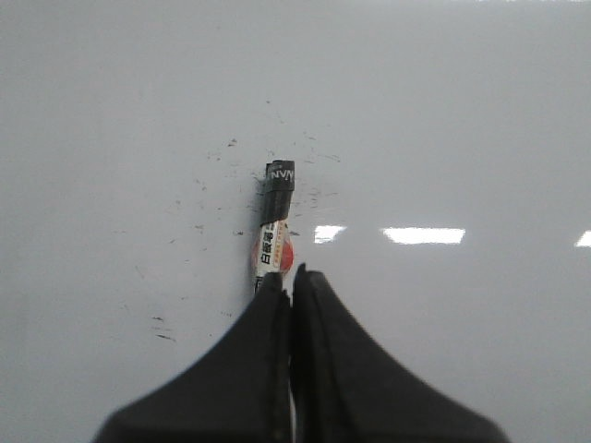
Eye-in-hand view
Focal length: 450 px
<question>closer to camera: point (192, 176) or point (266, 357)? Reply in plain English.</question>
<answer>Between point (192, 176) and point (266, 357), the one more in the foreground is point (266, 357).</answer>
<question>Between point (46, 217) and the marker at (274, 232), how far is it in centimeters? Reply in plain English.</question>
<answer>The marker at (274, 232) and point (46, 217) are 17.0 centimeters apart.</answer>
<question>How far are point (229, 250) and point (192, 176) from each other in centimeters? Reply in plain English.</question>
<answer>A string stretched from point (229, 250) to point (192, 176) would measure 6.2 centimeters.</answer>
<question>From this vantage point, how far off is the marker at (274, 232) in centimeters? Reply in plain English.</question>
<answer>The distance from the camera to the marker at (274, 232) is 30.3 centimeters.</answer>
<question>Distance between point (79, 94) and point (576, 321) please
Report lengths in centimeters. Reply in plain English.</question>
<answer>Going straight from point (79, 94) to point (576, 321) covers 40.1 centimeters.</answer>
